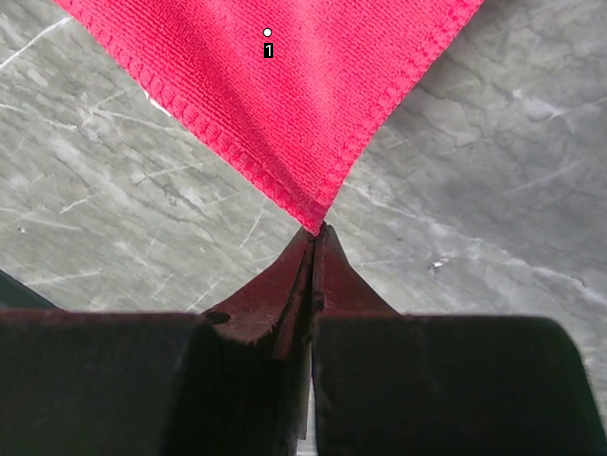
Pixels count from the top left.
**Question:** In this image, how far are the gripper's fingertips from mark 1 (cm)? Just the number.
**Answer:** 6.5

